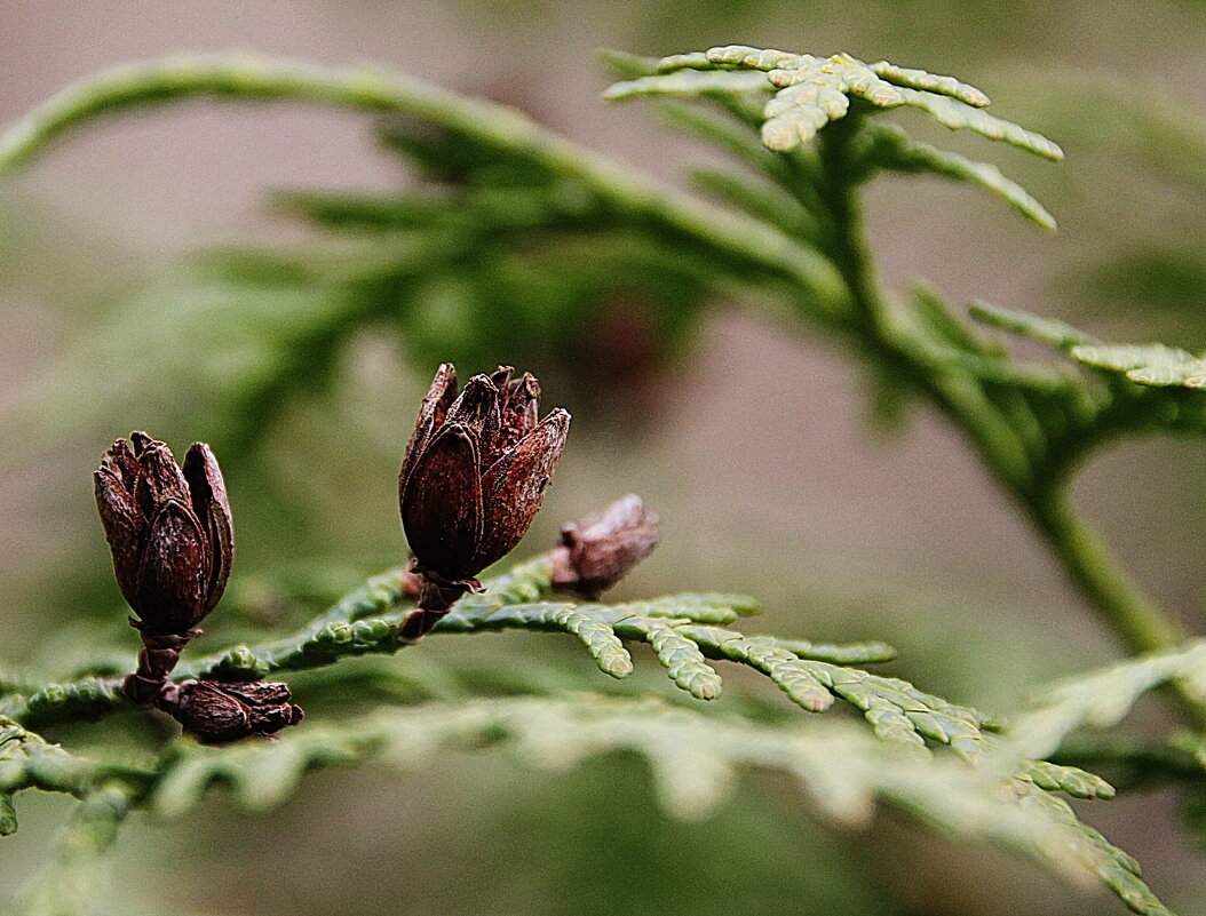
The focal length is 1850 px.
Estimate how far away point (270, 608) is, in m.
0.121
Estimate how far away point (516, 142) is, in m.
0.128
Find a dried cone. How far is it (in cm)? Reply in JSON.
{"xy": [473, 482], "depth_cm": 9.0}
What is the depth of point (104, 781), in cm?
8.9
